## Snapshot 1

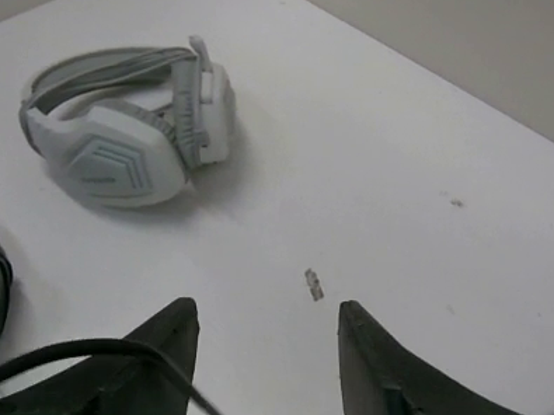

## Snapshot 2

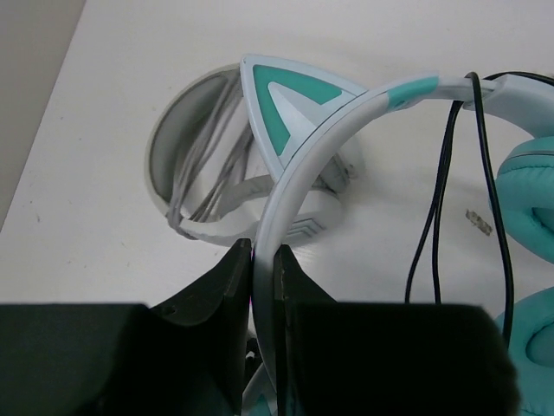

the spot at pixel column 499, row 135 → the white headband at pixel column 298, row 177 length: 31.2cm
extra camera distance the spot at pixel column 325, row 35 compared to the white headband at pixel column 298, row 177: 25.8cm
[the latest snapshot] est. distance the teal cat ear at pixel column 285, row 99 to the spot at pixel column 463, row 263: 28.7cm
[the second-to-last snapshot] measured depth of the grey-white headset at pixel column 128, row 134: 45.2cm
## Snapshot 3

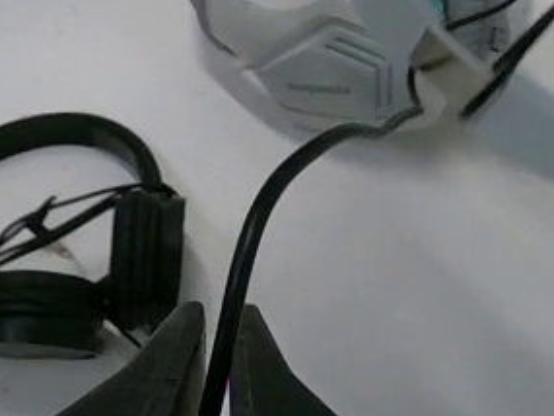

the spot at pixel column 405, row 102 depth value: 41.3cm
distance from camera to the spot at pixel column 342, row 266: 41.2cm
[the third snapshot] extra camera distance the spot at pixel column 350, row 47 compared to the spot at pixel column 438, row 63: 15.1cm
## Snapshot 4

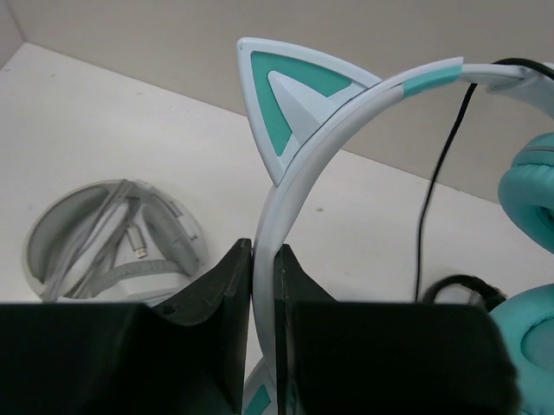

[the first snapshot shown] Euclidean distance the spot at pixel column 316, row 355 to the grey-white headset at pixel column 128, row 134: 23.2cm
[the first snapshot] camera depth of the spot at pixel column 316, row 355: 42.1cm
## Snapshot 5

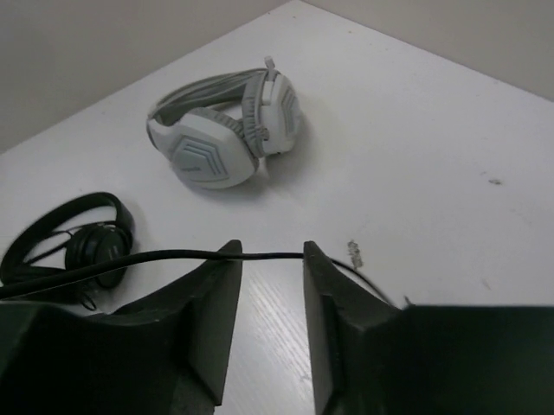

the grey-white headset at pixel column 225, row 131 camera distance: 35.7cm
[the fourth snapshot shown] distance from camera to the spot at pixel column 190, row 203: 53.6cm
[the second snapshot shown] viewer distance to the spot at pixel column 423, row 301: 33.9cm
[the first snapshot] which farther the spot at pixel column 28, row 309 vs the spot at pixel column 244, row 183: the spot at pixel column 244, row 183
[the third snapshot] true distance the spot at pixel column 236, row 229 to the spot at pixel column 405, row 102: 11.5cm
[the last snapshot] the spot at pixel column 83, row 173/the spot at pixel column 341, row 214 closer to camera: the spot at pixel column 341, row 214
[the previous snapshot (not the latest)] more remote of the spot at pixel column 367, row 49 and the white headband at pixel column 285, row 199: the spot at pixel column 367, row 49
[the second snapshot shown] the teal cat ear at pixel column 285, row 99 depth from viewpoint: 13.8cm
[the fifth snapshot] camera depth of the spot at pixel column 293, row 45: 59.7cm
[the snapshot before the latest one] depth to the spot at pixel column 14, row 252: 44.4cm
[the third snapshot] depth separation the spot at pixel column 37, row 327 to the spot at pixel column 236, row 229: 9.3cm
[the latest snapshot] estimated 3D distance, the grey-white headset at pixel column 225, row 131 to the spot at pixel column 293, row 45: 32.4cm
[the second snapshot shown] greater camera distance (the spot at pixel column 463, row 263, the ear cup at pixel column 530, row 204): the spot at pixel column 463, row 263
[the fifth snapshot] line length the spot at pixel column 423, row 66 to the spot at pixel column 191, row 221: 39.1cm
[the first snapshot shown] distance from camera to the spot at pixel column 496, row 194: 52.9cm
